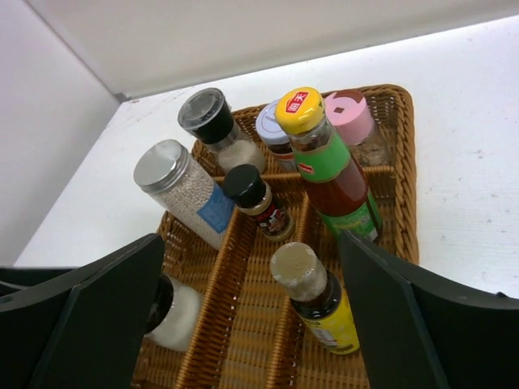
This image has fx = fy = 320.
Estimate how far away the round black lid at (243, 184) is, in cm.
32.8
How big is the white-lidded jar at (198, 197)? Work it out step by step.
True size ~ 11.7 cm
Endpoints: (145, 154), (229, 222)
Size in the image = sqrt((229 - 145)**2 + (222 - 154)**2) = 108 px
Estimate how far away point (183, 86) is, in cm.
78.2
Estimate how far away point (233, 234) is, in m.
0.359
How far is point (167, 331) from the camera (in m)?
0.303
